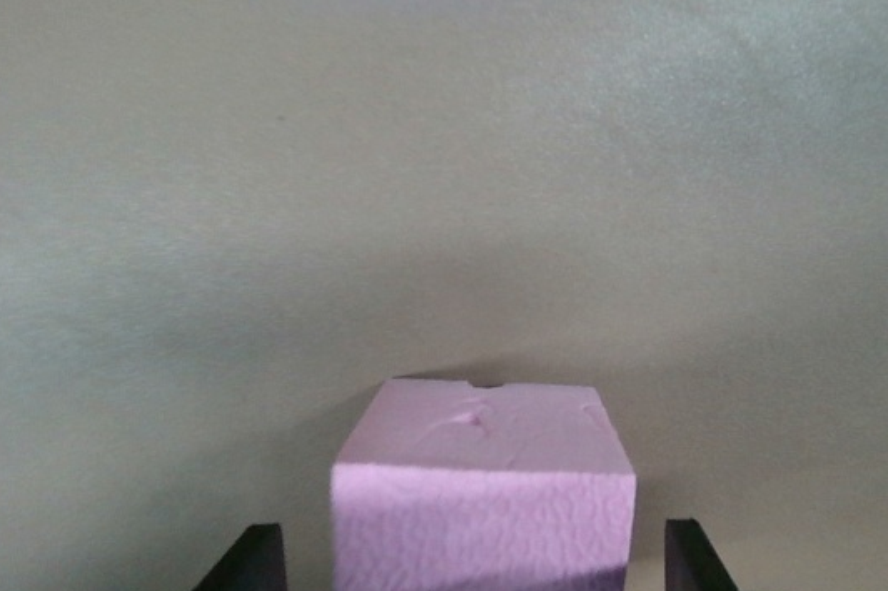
* **the pink block @ (x=484, y=501) vertical misalignment, end effector frame:** up by 23 mm
* **the pink block @ (x=484, y=501) observed depth:** 126 mm
* **the pink block @ (x=484, y=501) lateral offset from jaws:** right by 4 mm
